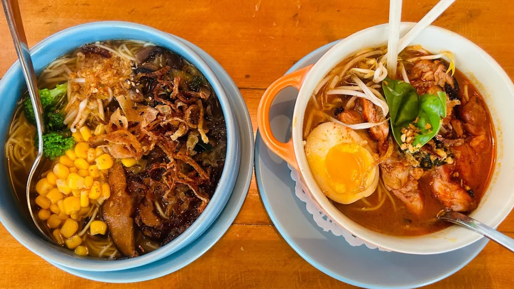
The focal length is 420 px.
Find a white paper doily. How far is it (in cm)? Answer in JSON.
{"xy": [323, 216], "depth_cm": 30.0}
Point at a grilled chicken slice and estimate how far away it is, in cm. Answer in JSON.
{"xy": [376, 129], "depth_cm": 28.6}
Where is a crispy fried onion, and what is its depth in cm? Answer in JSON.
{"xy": [119, 144], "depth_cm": 28.9}
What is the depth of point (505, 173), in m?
0.28
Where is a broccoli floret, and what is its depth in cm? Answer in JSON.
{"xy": [45, 101], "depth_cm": 29.8}
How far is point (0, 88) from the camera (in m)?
0.27
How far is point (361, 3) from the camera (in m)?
0.35
